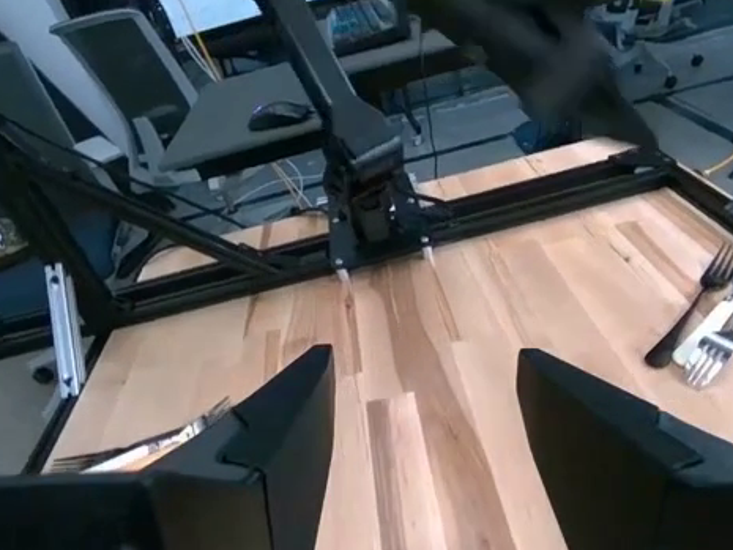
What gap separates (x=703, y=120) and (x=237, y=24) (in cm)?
261.8

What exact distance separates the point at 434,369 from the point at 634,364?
0.560ft

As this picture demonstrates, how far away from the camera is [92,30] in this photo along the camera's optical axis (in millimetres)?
1830

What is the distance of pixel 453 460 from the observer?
0.39 meters

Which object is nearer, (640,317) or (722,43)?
(640,317)

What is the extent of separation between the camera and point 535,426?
0.307 ft

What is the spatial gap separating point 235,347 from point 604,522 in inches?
20.93

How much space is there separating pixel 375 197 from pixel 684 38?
12.102ft

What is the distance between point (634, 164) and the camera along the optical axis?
0.64 metres

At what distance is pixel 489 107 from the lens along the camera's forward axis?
10.921 ft

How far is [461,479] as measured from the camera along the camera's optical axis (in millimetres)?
372

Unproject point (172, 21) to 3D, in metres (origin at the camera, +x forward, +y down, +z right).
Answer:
(2.857, -1.399, -1.065)

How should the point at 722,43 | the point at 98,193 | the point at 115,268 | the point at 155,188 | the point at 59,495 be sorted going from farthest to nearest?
the point at 722,43 > the point at 155,188 > the point at 115,268 > the point at 98,193 > the point at 59,495

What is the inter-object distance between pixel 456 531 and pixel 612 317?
0.25 meters

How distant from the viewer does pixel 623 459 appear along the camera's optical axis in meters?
0.07

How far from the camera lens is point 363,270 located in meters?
0.63

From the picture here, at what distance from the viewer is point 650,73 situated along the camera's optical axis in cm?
308.6

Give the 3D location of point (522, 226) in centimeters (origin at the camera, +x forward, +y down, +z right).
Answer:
(62.2, -6.0, 19.3)

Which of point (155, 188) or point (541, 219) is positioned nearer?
point (541, 219)

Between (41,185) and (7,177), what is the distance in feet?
0.10

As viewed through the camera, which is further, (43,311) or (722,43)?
(722,43)

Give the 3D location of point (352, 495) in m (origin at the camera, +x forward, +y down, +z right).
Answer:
(0.385, 0.167, -0.010)

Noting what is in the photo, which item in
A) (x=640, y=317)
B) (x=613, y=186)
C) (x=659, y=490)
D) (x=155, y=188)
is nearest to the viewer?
(x=659, y=490)
